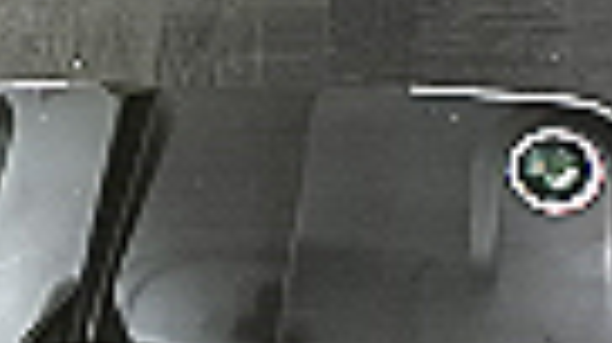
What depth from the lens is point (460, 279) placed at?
405 mm

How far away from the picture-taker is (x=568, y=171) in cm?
38.6

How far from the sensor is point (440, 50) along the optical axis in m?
0.707

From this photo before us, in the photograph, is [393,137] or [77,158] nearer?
[393,137]

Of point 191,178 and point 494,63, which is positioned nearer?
point 191,178

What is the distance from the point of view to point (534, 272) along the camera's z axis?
39.4cm

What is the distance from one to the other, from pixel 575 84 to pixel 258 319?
17.12 inches

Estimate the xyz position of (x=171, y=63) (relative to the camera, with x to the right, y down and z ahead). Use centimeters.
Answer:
(-19.5, -15.6, 82.8)

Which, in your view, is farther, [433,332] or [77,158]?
[77,158]

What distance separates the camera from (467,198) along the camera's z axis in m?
0.411

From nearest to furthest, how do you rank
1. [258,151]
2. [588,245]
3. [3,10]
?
[588,245] → [258,151] → [3,10]

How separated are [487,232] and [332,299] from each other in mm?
116

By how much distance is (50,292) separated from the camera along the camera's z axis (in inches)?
19.84

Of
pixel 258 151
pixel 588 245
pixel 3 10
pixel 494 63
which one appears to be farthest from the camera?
pixel 3 10

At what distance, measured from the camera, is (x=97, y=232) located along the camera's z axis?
51.1 cm

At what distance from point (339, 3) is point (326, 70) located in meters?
0.090

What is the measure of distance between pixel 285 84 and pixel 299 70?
0.025 meters

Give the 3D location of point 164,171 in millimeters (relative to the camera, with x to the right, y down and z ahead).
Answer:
(-129, 0, 526)

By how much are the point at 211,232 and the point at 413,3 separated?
1.320 ft

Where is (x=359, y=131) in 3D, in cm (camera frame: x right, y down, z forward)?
(3.9, -3.1, 44.3)

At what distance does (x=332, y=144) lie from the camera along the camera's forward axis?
0.450 meters

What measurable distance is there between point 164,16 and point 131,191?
0.397 meters

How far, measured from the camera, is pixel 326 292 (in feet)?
1.427
